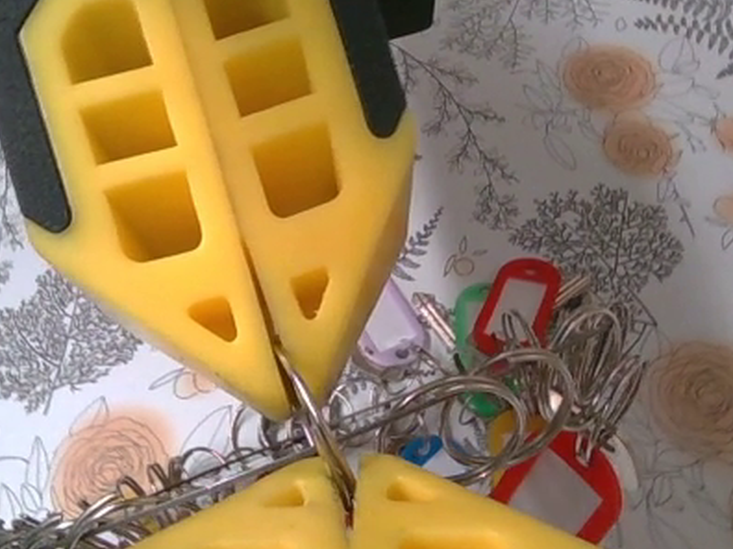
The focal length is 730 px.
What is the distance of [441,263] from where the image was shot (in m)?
0.270

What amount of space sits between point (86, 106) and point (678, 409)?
8.17 inches

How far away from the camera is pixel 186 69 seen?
3.54 inches

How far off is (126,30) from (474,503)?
7.3 centimetres

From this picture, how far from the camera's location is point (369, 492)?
0.082 metres

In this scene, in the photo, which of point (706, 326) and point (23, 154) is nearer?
point (23, 154)

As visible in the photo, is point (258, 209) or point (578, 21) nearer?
point (258, 209)

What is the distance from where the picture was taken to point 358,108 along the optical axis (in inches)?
3.67

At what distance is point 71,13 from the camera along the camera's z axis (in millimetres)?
90

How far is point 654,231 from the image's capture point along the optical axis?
0.270 meters

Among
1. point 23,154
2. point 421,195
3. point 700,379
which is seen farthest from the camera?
point 421,195

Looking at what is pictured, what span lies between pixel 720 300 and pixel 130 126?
0.223 m

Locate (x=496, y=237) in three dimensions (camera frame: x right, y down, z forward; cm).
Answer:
(4.9, -1.4, 27.4)

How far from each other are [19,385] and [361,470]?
21.0 centimetres

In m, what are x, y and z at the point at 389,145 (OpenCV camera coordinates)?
(0.003, -0.017, 0.094)

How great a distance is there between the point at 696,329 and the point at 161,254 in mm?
203

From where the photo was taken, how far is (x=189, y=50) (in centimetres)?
9.1

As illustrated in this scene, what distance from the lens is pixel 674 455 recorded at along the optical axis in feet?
0.745

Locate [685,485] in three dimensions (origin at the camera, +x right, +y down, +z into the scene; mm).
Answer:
(95, 62, 222)

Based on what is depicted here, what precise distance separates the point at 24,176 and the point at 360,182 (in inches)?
1.67

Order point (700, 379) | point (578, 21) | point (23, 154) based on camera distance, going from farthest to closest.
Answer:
point (578, 21) → point (700, 379) → point (23, 154)

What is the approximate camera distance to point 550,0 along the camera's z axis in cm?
34.2
